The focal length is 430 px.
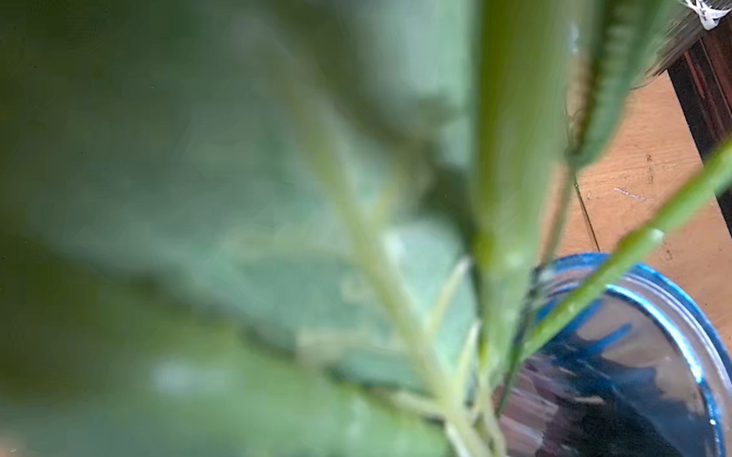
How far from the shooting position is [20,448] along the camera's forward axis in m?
0.280

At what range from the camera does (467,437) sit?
0.282 feet

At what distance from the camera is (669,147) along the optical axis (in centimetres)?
55.0

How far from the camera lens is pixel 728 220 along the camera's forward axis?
57.4cm

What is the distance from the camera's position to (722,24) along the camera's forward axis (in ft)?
1.753

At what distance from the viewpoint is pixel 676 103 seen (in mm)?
579

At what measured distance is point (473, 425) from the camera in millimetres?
86

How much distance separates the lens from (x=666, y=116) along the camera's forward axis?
56.6cm
